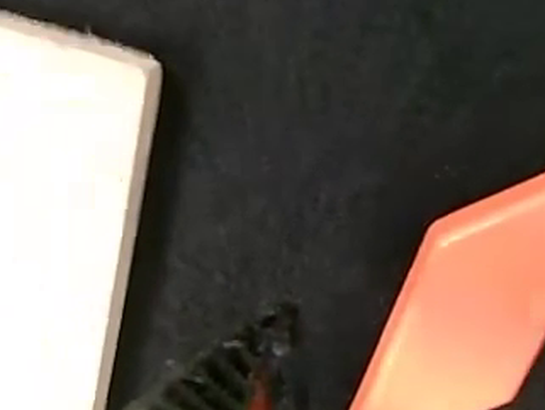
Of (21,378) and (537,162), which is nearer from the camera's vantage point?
(537,162)

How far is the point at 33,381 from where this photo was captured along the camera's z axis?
0.15 meters

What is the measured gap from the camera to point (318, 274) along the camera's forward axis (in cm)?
13.7

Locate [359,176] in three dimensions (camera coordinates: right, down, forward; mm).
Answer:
(15, -5, 129)

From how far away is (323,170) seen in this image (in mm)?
130

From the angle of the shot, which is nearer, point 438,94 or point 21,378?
point 438,94

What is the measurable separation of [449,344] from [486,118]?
40 millimetres

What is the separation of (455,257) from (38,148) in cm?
7.1

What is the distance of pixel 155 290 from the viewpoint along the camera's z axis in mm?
141

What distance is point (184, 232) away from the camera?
136 millimetres

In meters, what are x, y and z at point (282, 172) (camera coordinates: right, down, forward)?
(0.002, -0.005, 0.131)

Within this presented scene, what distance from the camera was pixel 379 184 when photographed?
0.13 meters

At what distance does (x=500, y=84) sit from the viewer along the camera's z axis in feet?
0.40

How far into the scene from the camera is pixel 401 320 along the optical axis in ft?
0.43

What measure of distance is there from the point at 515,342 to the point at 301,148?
50mm

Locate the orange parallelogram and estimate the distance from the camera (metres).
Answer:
(501, 274), 0.127 metres

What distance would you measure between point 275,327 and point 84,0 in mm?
58
